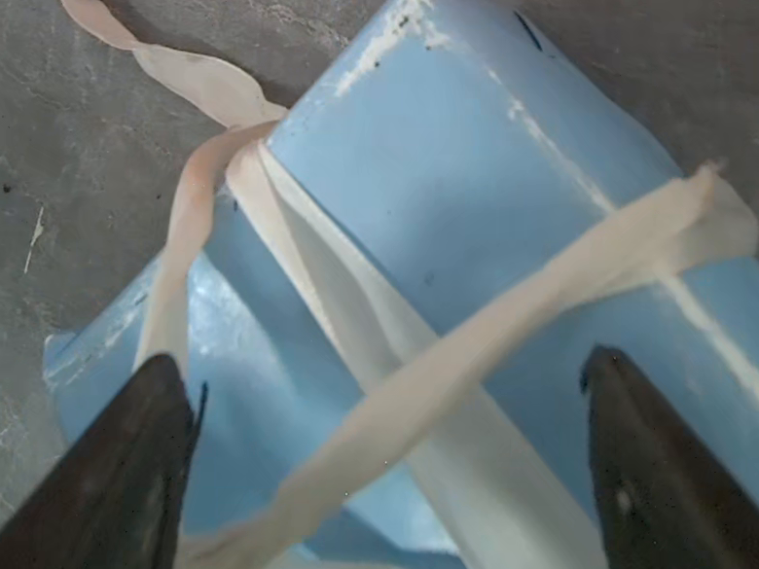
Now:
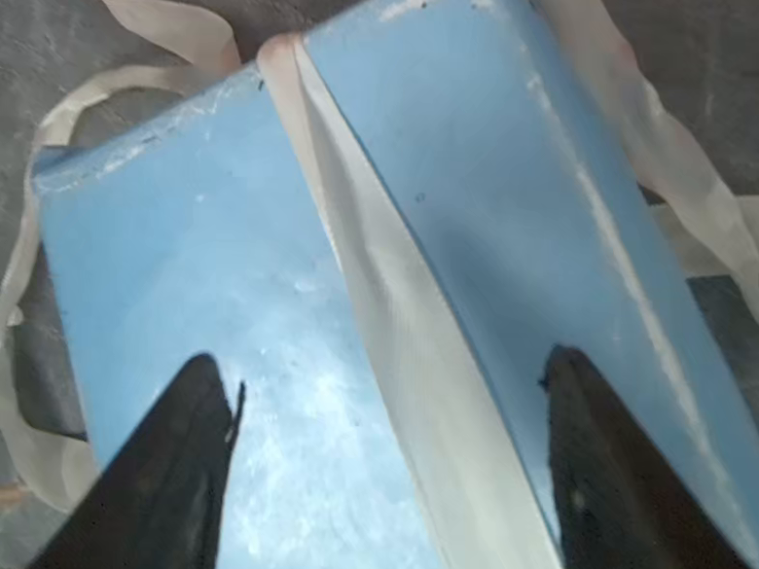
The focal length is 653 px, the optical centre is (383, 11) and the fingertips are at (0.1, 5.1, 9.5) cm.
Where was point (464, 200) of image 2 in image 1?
[479, 273]
